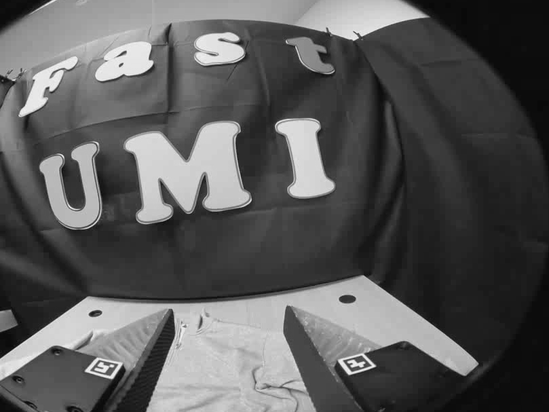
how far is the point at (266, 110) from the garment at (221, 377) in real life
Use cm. 85.5cm
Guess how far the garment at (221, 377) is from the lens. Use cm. 29.2cm
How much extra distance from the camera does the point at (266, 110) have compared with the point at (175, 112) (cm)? 9.5cm
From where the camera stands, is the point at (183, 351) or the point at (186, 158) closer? the point at (183, 351)
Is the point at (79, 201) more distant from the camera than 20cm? yes
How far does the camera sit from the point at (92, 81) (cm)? 46.3cm
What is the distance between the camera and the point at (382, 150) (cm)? 83.8cm
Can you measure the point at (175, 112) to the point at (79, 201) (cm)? 46.0cm
